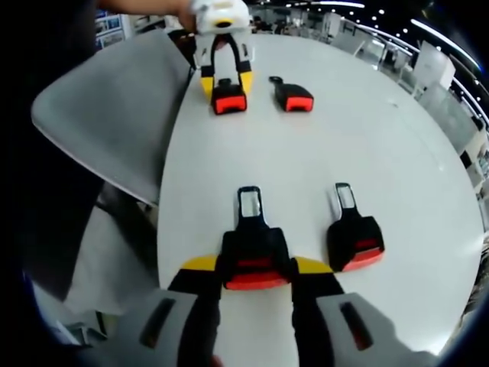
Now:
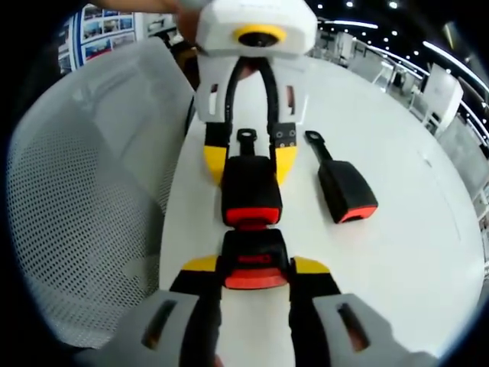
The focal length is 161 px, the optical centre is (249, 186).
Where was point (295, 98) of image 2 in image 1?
[247, 49]
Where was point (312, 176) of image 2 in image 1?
[271, 95]
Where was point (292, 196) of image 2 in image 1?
[256, 103]
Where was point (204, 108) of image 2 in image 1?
[200, 61]
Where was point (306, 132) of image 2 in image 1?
[270, 77]
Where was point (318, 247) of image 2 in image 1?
[273, 122]
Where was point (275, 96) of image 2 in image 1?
[238, 50]
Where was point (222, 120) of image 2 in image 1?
[209, 64]
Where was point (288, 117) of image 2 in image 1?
[244, 57]
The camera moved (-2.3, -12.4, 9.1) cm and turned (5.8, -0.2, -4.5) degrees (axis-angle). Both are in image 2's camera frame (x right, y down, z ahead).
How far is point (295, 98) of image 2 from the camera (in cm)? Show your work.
In image 1: (247, 49)
Lens distortion: too large to triangulate
Depth ≈ 12.0 cm
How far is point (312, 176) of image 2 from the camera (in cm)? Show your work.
In image 1: (271, 95)
Lens distortion: too large to triangulate
Depth ≈ 18.5 cm
